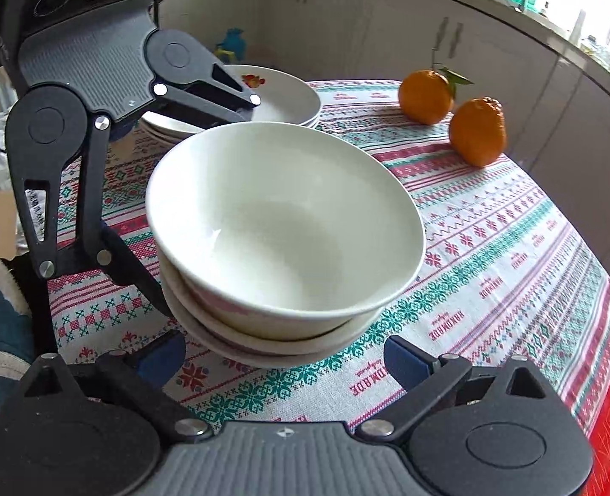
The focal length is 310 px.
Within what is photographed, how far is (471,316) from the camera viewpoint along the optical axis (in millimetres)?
216

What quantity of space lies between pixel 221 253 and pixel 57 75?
11.9 cm

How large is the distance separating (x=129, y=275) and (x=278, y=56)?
1842 mm

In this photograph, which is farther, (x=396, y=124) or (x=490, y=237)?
(x=396, y=124)

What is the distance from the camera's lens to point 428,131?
0.40m

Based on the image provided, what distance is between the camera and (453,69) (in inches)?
34.16

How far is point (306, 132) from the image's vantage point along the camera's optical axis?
5.64 inches

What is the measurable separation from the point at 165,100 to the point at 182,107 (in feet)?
0.04

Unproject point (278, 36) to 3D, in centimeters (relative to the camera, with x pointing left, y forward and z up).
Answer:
(12.7, 150.4, 120.5)

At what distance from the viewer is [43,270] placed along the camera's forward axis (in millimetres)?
96

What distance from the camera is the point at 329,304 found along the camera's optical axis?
0.14m

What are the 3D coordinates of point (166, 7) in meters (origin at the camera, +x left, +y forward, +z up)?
(0.696, 1.189, 1.286)

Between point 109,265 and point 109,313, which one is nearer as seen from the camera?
point 109,265

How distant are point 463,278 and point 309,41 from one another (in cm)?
153.6

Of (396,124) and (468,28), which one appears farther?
(468,28)

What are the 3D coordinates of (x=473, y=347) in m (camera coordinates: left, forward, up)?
(-0.124, 0.199, -0.070)

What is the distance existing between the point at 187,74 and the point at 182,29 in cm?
171.9

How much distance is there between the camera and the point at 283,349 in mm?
108

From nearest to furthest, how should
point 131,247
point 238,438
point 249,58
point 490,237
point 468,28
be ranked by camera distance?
point 238,438
point 131,247
point 490,237
point 468,28
point 249,58

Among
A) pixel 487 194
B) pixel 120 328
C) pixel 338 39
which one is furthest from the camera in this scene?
pixel 338 39

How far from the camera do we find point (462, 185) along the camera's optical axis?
32.6cm

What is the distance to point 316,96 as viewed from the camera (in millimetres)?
291

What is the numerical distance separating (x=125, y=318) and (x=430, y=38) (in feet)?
3.92
